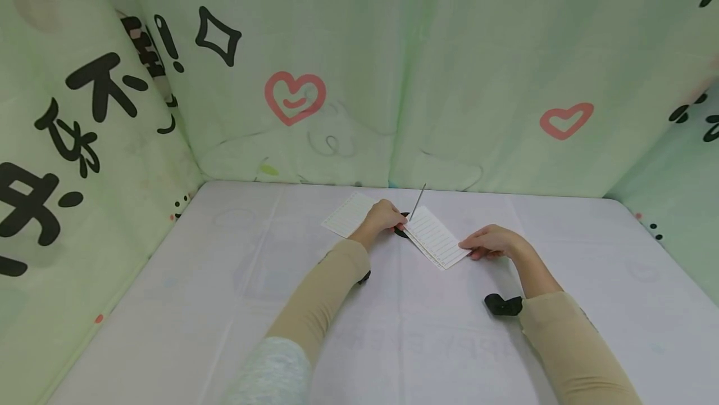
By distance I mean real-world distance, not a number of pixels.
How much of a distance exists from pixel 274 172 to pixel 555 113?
1.935 ft

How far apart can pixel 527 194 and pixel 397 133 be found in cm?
36.4

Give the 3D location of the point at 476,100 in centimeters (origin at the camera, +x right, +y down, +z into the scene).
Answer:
(22.8, -20.4, 49.5)

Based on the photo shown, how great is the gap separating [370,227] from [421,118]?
258mm

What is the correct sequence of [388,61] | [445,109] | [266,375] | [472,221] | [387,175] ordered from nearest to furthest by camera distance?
[266,375] < [388,61] < [445,109] < [472,221] < [387,175]

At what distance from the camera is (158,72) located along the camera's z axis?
508 millimetres

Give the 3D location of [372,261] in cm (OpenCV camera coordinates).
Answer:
(4.3, 12.5, 51.8)

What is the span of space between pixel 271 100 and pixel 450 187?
445 millimetres

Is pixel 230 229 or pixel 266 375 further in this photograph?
pixel 230 229

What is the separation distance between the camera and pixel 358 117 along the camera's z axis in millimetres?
549

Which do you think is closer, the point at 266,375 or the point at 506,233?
the point at 266,375

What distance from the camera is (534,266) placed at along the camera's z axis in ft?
1.325

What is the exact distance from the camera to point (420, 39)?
43.2 centimetres

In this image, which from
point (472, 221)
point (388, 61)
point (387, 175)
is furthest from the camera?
point (387, 175)

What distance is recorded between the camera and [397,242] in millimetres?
546

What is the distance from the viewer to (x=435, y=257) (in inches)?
20.47

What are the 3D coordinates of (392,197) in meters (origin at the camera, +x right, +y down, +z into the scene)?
(0.099, -0.013, 0.642)

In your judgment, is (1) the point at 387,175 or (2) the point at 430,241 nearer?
(2) the point at 430,241

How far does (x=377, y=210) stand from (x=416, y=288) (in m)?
0.165

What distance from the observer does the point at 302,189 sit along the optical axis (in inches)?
26.24

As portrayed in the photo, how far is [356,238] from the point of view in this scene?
44.2 cm

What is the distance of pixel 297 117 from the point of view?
0.557m

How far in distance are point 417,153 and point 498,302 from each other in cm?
34.1
